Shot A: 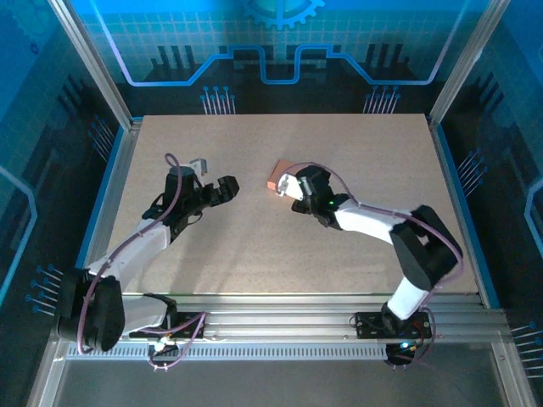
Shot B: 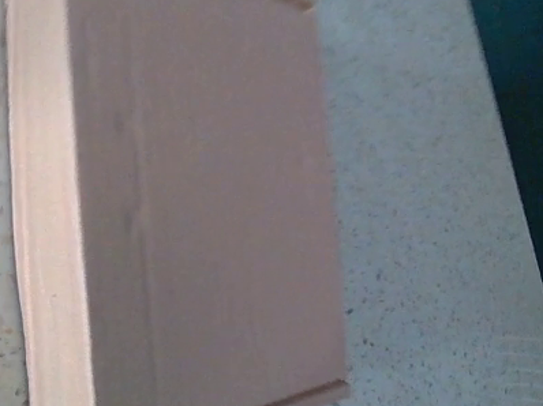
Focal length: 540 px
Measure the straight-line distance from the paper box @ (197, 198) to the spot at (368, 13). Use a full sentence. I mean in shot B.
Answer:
Measured point to point, the paper box @ (197, 198) and the spot at (368, 13) are 206 millimetres apart.
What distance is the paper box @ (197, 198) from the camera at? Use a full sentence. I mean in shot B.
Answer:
Relative to the camera, the paper box @ (197, 198) sits at a depth of 157 millimetres.
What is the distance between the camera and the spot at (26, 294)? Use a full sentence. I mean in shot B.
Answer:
Looking through the camera, the spot at (26, 294) is about 153 millimetres away.
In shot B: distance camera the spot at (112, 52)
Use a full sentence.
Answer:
From the lens, the spot at (112, 52) is about 143 millimetres away.
